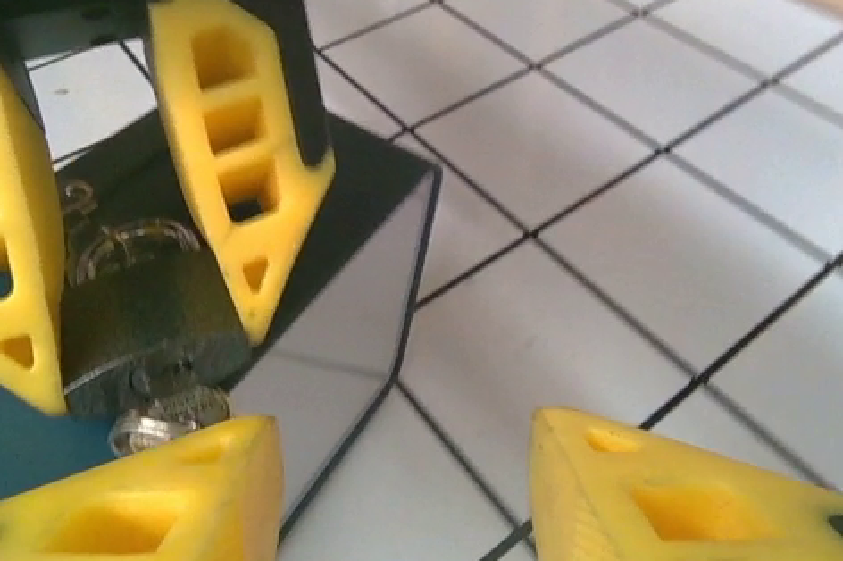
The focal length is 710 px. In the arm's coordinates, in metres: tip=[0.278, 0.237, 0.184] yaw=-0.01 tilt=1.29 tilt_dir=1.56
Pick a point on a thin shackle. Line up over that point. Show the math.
Thin shackle: at (145, 240)
Going straight down, the gripper lands: below the image
Offset right in the image ≈ -0.053 m
Offset up in the image ≈ 0.055 m
Image right, in the arm's axes = (cos(yaw), sin(yaw)) = (cos(-0.01), sin(-0.01)) = (1.000, -0.010)
Image up, in the arm's axes = (-sin(yaw), cos(yaw)) = (0.010, 1.000)
Move = offset right × image right + offset up × image up = -0.053 × (1.000, -0.010) + 0.055 × (0.010, 1.000) = (-0.052, 0.056) m
New position = tip + move = (0.278, 0.237) + (-0.052, 0.056) = (0.226, 0.293) m
Length of the move = √((-0.052)² + 0.056²) = 0.076 m
Lined up to begin with (within 0.02 m)? 0.076 ≥ 0.02, so no
